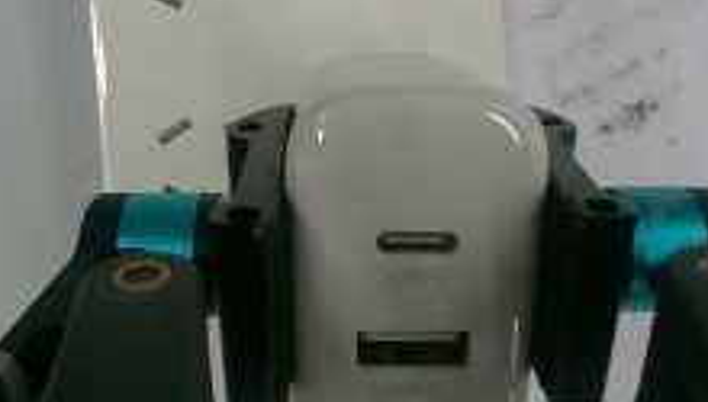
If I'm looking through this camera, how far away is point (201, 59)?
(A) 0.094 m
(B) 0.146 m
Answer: B
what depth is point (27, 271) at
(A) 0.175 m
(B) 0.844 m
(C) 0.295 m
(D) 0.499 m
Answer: A
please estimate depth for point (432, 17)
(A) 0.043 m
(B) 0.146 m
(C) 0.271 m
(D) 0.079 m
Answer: B
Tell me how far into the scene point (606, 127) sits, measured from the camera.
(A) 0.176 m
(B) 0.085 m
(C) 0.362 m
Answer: A
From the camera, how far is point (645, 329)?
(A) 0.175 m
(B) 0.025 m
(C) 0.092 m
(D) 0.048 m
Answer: A
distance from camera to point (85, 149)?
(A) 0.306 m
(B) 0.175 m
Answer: B
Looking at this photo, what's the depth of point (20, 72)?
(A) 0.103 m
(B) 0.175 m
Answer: B
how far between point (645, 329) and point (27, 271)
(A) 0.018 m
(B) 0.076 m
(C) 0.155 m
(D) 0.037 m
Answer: C
